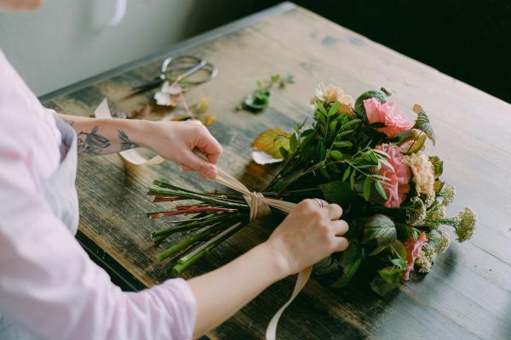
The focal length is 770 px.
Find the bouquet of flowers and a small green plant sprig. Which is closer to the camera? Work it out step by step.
Bouquet of flowers: at (347, 178), depth ≈ 102.4 cm
Small green plant sprig: at (264, 93), depth ≈ 133.8 cm
Comparison: 102.4 < 133.8
Closer: bouquet of flowers
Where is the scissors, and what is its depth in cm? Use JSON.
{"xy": [181, 73], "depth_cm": 137.7}
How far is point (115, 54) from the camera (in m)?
1.788
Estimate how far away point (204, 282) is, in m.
0.897
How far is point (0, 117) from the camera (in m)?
0.814
